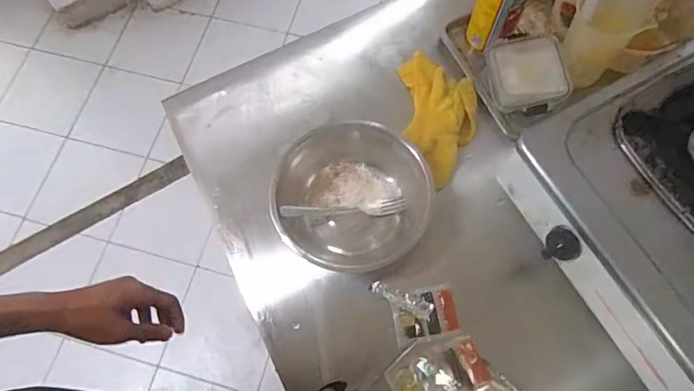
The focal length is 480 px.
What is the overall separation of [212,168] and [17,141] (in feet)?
2.473

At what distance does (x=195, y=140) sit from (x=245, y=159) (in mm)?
168

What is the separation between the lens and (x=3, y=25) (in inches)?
73.13

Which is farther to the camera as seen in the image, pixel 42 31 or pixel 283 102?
pixel 42 31

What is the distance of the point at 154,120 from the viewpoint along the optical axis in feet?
5.457

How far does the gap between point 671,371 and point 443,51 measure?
56.3 centimetres

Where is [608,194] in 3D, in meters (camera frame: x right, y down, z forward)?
(0.320, -0.001, 0.589)

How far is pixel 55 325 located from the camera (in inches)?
19.99

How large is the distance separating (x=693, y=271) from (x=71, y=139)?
1.782 m

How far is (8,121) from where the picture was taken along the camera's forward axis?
68.51 inches

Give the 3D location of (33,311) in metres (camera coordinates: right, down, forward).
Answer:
(-0.317, 0.117, 0.489)

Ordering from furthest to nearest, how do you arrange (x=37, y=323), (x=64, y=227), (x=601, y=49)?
(x=64, y=227), (x=601, y=49), (x=37, y=323)

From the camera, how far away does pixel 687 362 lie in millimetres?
565

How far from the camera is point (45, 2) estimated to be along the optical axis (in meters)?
1.842

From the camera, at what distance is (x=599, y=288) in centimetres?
61.1

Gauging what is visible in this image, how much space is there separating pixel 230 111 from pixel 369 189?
0.932 m

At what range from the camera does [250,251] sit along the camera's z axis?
1572 mm

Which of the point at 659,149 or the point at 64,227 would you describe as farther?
the point at 64,227

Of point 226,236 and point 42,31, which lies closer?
point 226,236

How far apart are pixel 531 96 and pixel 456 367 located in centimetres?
39.0

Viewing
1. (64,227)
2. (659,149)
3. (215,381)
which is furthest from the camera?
(64,227)

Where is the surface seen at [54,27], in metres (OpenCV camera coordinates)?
(-1.104, -0.635, 1.828)

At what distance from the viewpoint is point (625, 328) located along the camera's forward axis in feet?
1.964
